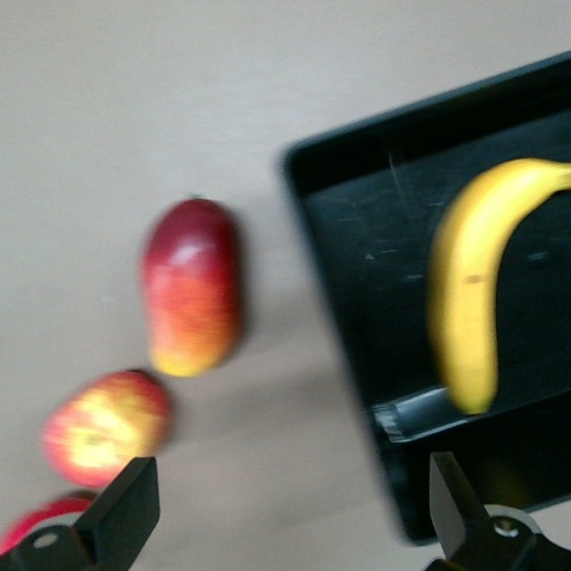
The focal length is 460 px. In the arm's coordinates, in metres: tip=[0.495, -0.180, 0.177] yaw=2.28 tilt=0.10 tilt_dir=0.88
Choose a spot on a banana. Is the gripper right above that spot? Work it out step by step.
Banana: at (477, 226)
Where the gripper would land: (308, 328)
Error right in the picture ≈ 0.113 m
Error up in the picture ≈ 0.075 m
Picture right, in the arm's axes = (cos(yaw), sin(yaw)) = (cos(2.28), sin(2.28)) = (-0.651, 0.759)
Picture up, in the arm's axes = (-sin(yaw), cos(yaw)) = (-0.759, -0.651)
Move = error right × picture right + error up × picture up = 0.113 × (-0.651, 0.759) + 0.075 × (-0.759, -0.651) = (-0.130, 0.037) m
Goal = tip + move = (0.495, -0.180) + (-0.130, 0.037) = (0.365, -0.143) m
Length of the move = √((-0.130)² + 0.037²) = 0.135 m
Lined up (within 0.02 m)? 0.135 ≥ 0.02, so no
